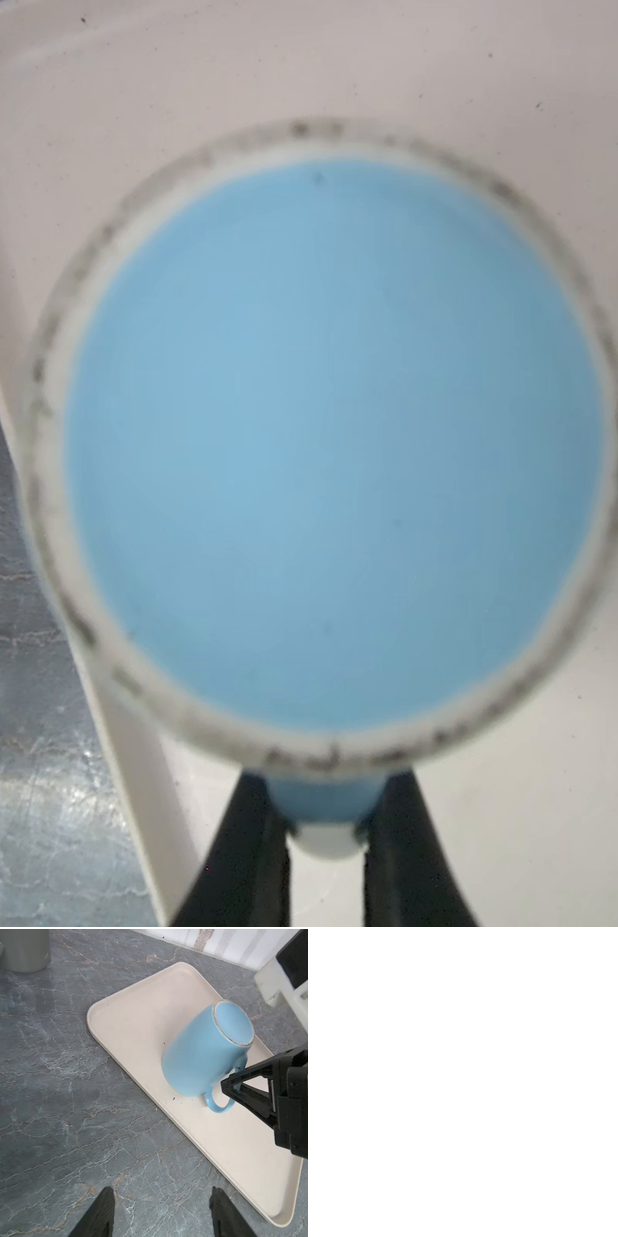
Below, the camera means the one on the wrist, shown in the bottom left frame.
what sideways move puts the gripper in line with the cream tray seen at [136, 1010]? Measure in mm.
left: 38
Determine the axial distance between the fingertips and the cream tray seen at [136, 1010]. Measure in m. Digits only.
0.244
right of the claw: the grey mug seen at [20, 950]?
no
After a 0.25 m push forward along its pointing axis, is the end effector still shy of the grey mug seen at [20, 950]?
no
